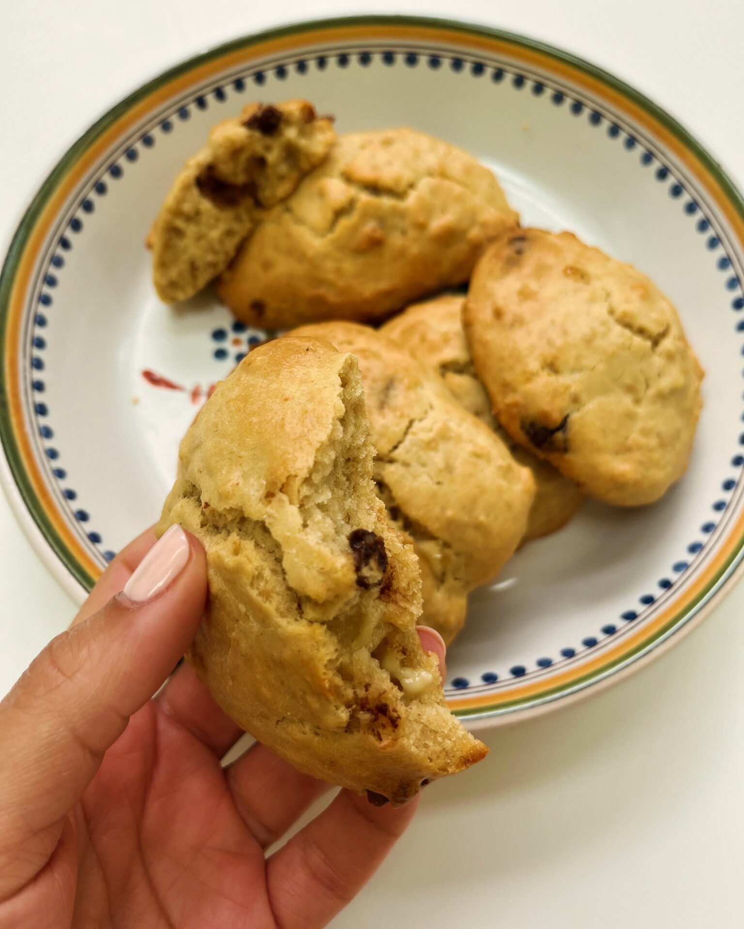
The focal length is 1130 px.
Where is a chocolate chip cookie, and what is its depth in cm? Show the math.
Location: (310, 580)
Edges: (250, 353), (377, 799)
Size in pixels = √((377 - 250)² + (799 - 353)²) = 464 px
True size ≈ 7.6 cm
Depth = focal length · true size / size in pixels = 1130 · 7.6 / 464 = 18.5 cm
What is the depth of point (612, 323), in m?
0.25
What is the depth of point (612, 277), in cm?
25.7
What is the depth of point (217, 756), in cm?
24.0
